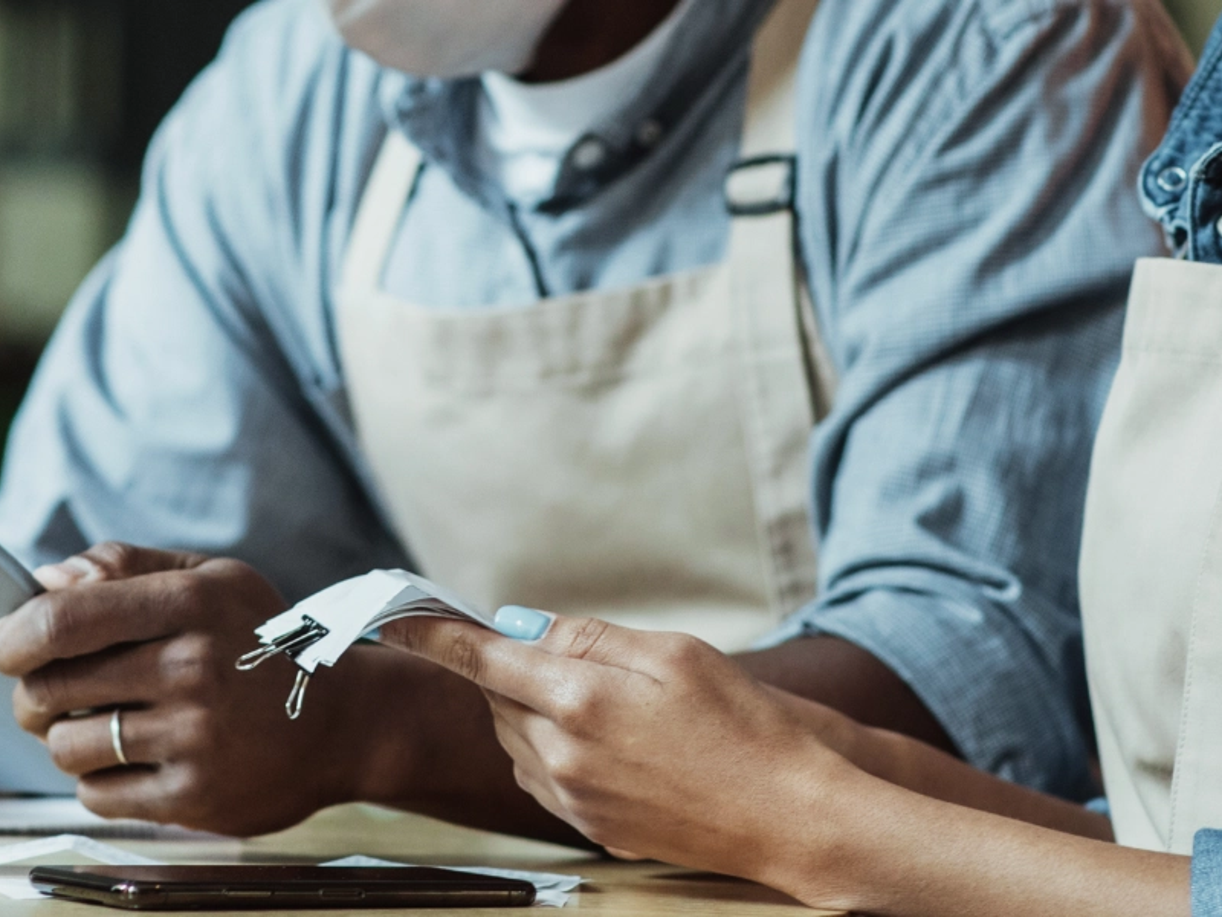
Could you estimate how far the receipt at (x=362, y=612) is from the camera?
Around 112.1 cm
